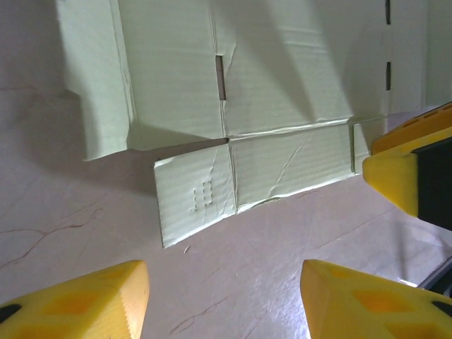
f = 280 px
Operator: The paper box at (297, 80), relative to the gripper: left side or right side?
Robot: right
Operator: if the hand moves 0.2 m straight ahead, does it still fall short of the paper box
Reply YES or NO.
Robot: NO
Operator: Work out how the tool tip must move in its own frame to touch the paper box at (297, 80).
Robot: 0.042 m right / 0.050 m up / 0.093 m forward
